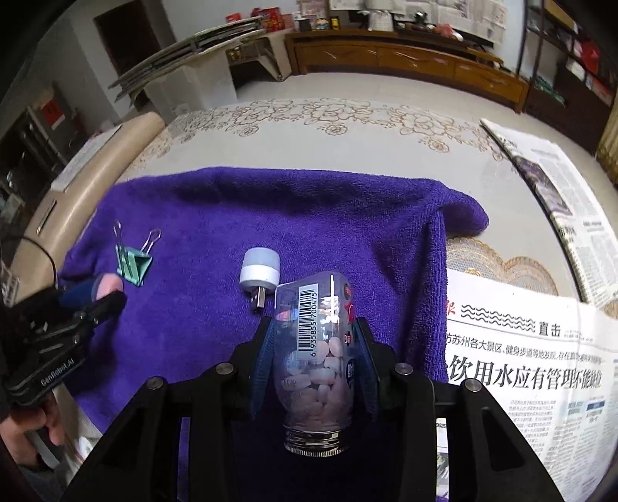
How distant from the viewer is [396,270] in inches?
5.20

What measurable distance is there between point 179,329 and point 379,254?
0.141 m

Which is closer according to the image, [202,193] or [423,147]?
[202,193]

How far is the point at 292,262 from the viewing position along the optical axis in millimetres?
151

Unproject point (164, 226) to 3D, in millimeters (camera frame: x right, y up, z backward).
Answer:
(-137, 35, -187)

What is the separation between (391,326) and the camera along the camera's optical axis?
12.3 cm

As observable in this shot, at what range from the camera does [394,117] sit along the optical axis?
23.4cm

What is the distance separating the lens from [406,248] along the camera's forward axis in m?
0.126

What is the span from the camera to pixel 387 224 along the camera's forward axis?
14.0 cm

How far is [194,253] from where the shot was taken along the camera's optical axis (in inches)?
6.56

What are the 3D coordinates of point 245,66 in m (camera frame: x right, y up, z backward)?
(-0.577, 1.669, -1.435)

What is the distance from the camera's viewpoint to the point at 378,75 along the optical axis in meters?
1.298

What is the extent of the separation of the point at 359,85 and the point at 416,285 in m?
1.611

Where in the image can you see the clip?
(133, 263)

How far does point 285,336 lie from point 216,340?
0.059 m

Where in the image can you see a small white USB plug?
(258, 272)

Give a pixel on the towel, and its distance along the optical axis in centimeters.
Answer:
(413, 277), 12.1 centimeters

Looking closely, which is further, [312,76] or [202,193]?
[312,76]

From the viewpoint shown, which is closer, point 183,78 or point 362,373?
point 362,373

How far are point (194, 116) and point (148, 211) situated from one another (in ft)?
0.848
